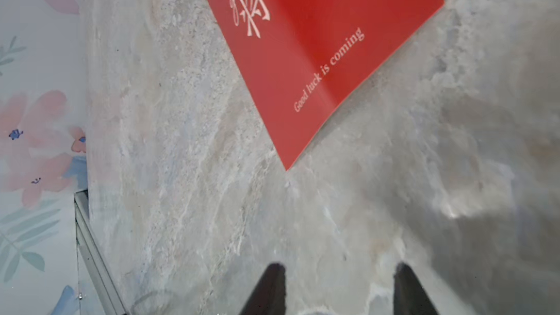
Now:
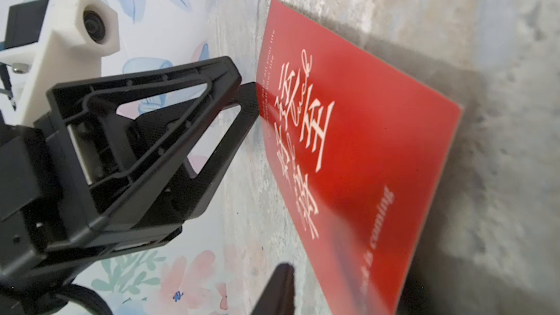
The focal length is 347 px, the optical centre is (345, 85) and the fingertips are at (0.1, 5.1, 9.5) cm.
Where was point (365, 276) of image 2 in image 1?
[316, 79]
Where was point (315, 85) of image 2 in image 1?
out of view
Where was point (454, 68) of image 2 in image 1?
out of view
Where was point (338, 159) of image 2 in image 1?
out of view
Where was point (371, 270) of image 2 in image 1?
[324, 78]
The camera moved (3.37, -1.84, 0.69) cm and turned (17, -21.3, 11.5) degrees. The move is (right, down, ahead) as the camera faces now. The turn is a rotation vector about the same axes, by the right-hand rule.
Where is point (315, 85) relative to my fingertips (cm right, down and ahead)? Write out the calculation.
In image 1: out of view, so can't triangulate
Estimated depth ≈ 12.1 cm
Right of the camera = (x - centre x) * depth / focal length = (315 - 345) * 12.1 / 347 = -1.0 cm
Down from the camera = (y - centre y) * depth / focal length = (85 - 85) * 12.1 / 347 = 0.0 cm
From the fingertips = (right, down, depth) - fingertips = (-1.0, 0.0, 12.1) - (0.1, 5.1, 9.5) = (-1.1, -5.1, 2.6) cm
Between the fingers? no
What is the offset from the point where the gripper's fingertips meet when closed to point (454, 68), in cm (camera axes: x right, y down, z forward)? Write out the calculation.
In image 1: out of view, so can't triangulate
Estimated depth ≈ 7.6 cm
Right of the camera = (x - centre x) * depth / focal length = (454 - 345) * 7.6 / 347 = 2.4 cm
Down from the camera = (y - centre y) * depth / focal length = (68 - 85) * 7.6 / 347 = -0.4 cm
From the fingertips = (right, down, depth) - fingertips = (2.4, -0.4, 7.6) - (0.1, 5.1, 9.5) = (2.3, -5.5, -1.9) cm
Between the fingers? no
